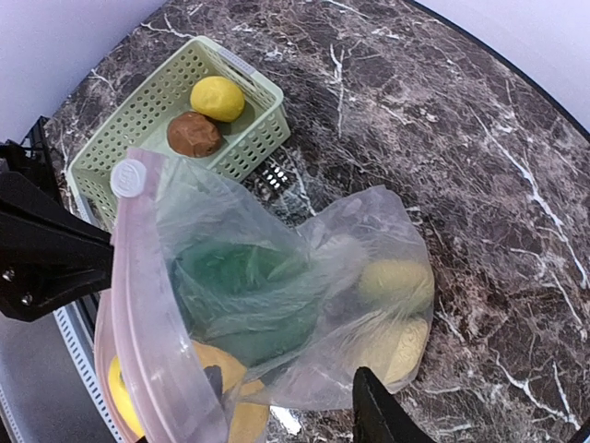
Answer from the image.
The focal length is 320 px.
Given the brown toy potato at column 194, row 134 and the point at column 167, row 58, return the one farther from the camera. point at column 167, row 58
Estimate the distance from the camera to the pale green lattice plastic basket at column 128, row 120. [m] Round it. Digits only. 0.42
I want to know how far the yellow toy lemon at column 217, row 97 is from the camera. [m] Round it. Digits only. 0.40
